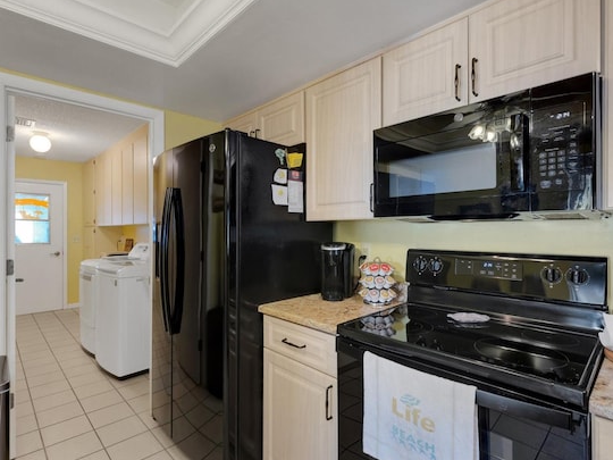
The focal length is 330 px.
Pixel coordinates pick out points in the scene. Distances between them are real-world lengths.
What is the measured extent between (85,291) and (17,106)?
1.79m

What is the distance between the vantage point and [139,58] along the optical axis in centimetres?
166

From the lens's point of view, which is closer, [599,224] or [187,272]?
[599,224]

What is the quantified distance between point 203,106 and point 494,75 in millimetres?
1784

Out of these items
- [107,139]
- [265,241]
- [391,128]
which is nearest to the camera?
[391,128]

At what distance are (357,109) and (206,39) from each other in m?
0.77

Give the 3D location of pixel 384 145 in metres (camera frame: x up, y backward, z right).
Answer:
(0.37, -1.45, 0.34)

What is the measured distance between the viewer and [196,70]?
1.77 m

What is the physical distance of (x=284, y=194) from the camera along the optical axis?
5.86 ft

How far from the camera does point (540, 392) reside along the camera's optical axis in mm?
833

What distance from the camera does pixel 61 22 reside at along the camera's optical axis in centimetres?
138

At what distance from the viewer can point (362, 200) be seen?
5.19 ft

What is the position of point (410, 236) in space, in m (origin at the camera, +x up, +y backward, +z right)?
(-0.04, -1.77, 0.56)

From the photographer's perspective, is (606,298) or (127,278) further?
(127,278)

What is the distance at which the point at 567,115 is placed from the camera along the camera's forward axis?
1002 millimetres

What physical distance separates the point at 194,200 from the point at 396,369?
1234 mm

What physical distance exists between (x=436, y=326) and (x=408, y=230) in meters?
0.60

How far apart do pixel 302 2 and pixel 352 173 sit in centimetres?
74

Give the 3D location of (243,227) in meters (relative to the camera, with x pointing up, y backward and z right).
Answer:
(0.01, -1.59, -0.31)

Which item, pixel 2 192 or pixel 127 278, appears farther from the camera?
pixel 127 278

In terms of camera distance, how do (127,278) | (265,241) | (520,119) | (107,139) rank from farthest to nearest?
1. (107,139)
2. (127,278)
3. (265,241)
4. (520,119)

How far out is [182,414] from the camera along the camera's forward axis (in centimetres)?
182

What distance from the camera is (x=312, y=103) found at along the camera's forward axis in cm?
181
